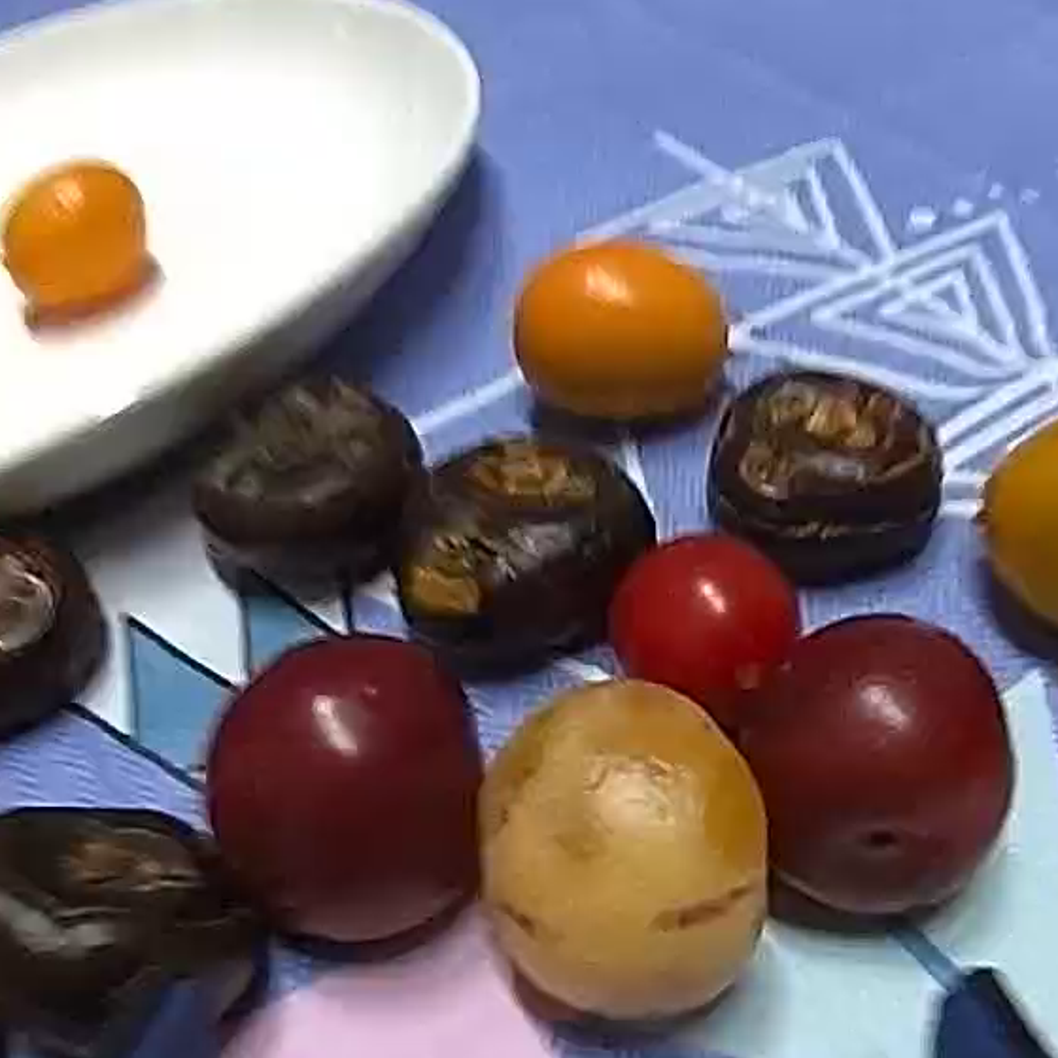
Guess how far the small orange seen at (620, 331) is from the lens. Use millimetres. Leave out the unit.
203
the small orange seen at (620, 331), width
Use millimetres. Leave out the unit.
40
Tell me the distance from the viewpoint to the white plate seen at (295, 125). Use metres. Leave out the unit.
0.30
